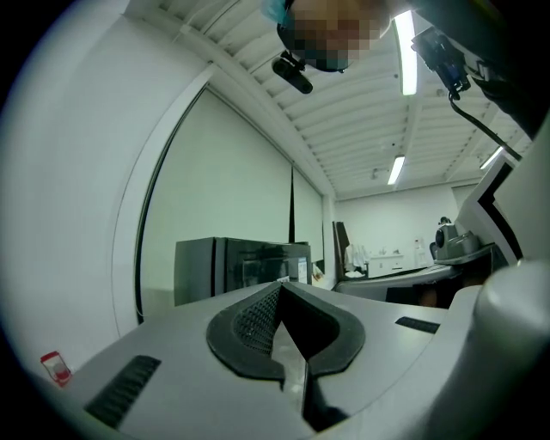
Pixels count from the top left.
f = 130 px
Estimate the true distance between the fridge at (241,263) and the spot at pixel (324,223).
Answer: 3.53 meters
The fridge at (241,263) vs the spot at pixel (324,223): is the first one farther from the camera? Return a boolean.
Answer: False
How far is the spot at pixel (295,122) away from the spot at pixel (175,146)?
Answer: 1.88 meters
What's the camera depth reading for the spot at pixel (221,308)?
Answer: 0.06 meters
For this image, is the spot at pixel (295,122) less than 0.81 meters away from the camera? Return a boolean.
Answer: False
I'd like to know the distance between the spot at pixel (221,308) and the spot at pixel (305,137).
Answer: 2.68 meters
